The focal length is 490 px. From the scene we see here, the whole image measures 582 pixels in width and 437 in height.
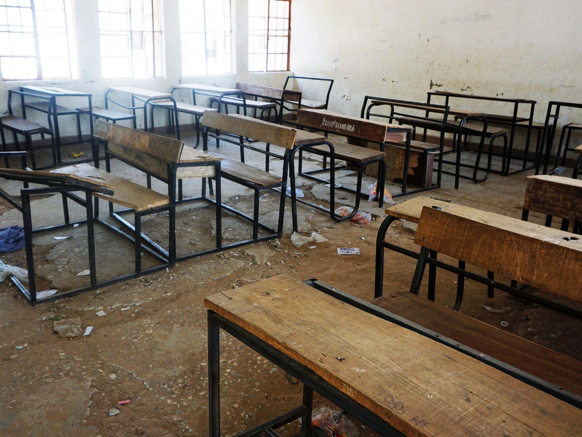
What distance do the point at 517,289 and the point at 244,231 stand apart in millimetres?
2325

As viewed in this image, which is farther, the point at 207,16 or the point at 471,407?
the point at 207,16

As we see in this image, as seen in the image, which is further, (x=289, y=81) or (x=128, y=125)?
(x=289, y=81)

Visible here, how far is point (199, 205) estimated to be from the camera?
4.30 metres

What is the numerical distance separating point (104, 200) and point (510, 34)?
565cm

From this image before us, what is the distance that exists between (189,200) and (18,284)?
5.83ft

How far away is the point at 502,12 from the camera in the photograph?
6584mm

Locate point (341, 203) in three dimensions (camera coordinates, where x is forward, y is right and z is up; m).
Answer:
(4.61, 0.47, 0.14)

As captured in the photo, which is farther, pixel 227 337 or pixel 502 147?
pixel 502 147

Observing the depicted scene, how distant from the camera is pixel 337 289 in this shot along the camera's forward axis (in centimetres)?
139

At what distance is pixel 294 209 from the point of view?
3.71 m

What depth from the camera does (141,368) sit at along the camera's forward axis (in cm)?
210

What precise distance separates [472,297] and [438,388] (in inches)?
83.3

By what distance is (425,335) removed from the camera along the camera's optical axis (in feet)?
3.99

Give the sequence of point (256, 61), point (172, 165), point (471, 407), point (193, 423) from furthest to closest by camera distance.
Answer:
point (256, 61) → point (172, 165) → point (193, 423) → point (471, 407)

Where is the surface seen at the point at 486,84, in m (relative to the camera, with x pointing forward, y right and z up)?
(6.93, 2.69, 1.85)

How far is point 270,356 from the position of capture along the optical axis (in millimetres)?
1148

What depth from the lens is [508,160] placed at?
6032mm

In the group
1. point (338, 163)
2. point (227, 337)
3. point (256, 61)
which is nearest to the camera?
point (227, 337)

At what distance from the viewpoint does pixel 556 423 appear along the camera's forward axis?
898 mm

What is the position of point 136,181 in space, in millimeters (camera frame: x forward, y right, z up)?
(4924, -1569, 371)

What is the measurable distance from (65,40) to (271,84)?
3.76 meters

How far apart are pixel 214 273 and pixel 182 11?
5846 millimetres
